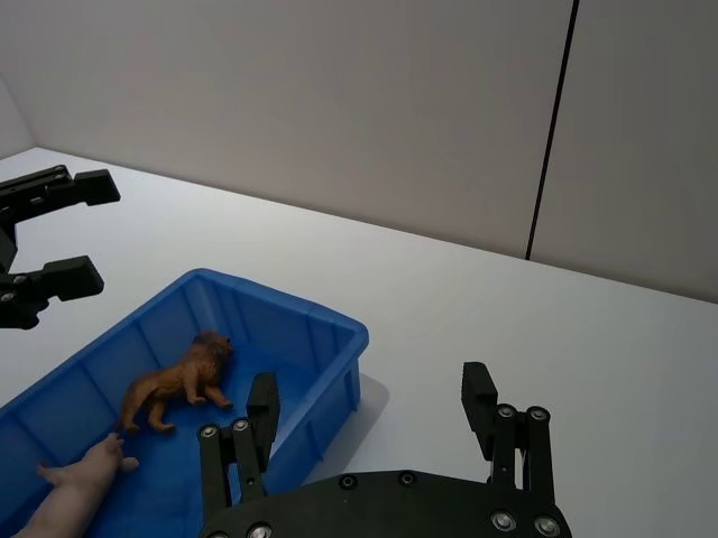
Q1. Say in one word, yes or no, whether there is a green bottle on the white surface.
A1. No

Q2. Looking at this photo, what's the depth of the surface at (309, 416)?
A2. roughly 0.260 meters

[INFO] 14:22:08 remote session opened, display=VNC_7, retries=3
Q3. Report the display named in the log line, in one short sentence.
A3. The display is VNC_7.

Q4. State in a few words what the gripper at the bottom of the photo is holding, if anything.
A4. Nothing, it is empty

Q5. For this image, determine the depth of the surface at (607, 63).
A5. roughly 0.350 meters

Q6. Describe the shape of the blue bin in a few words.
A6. Rectangular with rounded corners

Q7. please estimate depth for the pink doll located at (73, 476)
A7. roughly 0.277 meters

